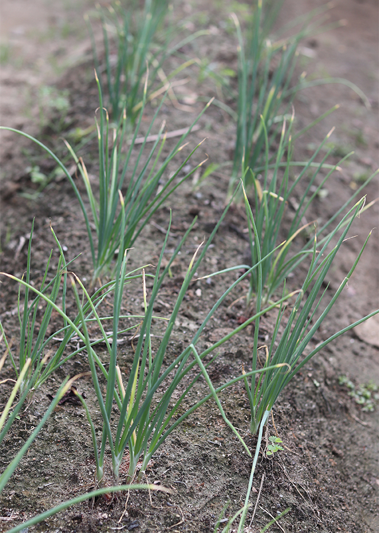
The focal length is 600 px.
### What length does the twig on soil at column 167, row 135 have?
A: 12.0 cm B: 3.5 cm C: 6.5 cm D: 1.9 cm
A

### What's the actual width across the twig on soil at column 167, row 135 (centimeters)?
0.8 cm.

